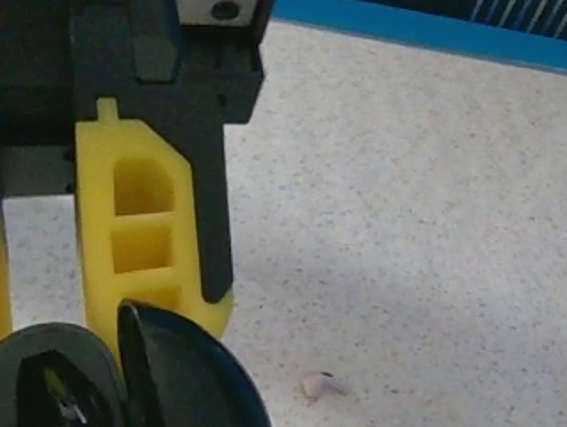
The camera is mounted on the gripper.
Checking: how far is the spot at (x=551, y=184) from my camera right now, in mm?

Depth: 635 mm.

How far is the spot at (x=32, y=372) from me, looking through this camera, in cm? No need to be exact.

Depth: 11 cm.

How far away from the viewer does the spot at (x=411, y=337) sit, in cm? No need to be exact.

Approximately 48 cm.

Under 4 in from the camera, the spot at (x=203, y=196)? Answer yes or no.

No

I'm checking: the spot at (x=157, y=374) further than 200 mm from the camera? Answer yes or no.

No

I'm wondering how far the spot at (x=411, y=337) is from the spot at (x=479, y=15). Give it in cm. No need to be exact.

Roughly 47 cm in a straight line.

